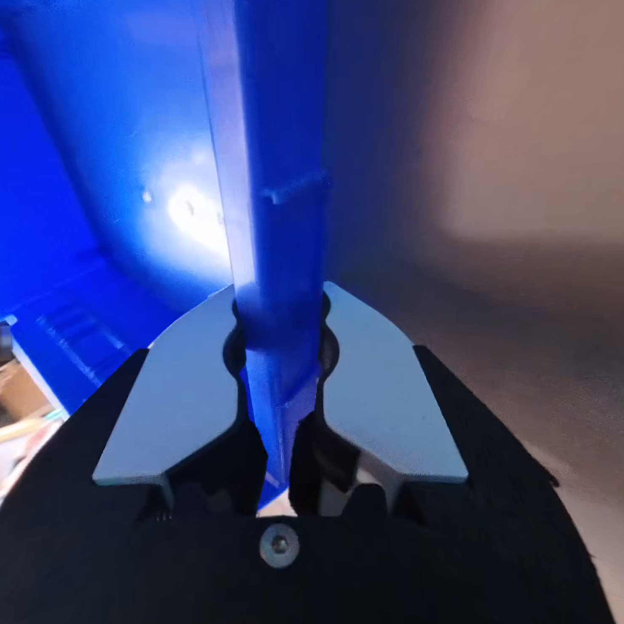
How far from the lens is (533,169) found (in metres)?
0.09

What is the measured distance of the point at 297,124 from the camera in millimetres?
79

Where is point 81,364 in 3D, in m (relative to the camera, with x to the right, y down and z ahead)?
(-0.161, 0.036, 0.219)

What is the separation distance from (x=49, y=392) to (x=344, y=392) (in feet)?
0.75

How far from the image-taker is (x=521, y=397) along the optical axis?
0.407 ft

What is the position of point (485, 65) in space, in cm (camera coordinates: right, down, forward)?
(4.0, -5.8, 8.4)

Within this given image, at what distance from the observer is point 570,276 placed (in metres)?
0.10

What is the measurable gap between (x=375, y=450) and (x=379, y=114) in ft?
0.31

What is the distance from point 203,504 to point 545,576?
0.173ft

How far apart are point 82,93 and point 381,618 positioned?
0.26m

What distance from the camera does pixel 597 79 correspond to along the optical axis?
7.6 cm

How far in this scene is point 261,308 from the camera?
10.0 cm

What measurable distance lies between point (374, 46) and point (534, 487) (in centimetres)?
11.1

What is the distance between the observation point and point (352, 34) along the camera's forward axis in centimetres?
9.7

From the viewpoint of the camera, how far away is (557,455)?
0.415ft

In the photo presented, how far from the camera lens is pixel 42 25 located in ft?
0.56

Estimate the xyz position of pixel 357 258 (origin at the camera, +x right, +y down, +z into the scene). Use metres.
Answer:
(0.016, -0.021, 0.136)

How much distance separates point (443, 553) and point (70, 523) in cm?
5.8
